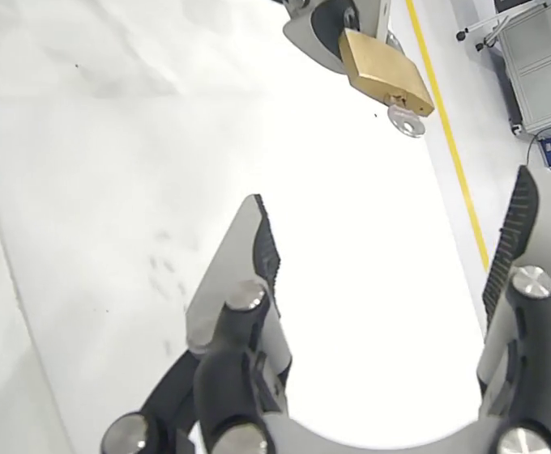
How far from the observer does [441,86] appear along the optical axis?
83.09 inches

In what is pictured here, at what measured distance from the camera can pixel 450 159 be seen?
1986 mm

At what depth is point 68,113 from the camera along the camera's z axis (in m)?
0.258

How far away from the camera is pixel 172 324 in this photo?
0.874 feet

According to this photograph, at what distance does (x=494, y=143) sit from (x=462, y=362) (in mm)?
2468

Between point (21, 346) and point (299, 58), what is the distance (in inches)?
12.45

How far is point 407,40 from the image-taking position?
6.555 feet

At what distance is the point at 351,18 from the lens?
0.172 m

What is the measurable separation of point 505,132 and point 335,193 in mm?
2857

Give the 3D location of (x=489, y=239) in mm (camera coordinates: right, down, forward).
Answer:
(1241, 85, 2046)

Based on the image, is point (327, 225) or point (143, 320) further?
point (327, 225)

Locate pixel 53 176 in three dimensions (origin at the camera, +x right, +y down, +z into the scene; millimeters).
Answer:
(-126, -30, 247)

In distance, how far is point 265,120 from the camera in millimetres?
340

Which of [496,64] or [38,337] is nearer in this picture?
[38,337]

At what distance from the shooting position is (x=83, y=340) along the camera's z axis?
9.44 inches

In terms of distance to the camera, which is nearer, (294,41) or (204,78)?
(294,41)

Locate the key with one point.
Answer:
[407,123]

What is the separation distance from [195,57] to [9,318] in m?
0.214
